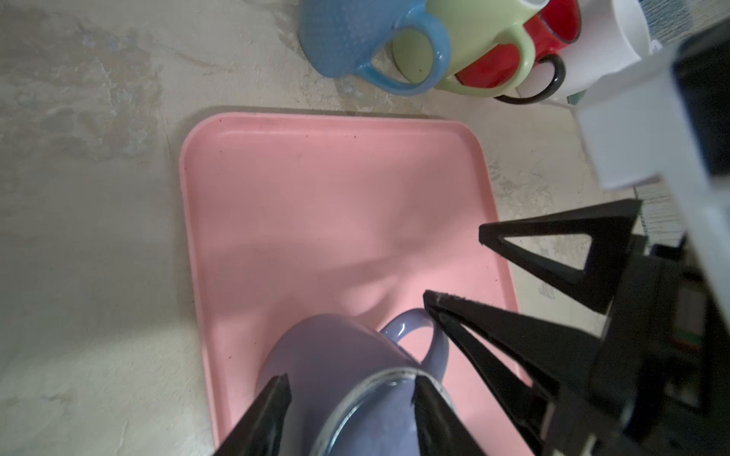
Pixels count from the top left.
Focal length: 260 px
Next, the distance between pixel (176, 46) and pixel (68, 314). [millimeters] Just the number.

161

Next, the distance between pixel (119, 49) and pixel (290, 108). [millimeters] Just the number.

105

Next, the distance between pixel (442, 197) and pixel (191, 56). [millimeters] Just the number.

225

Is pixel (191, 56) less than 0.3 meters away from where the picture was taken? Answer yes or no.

Yes

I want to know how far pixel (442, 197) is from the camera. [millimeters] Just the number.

247

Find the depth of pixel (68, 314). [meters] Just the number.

0.130

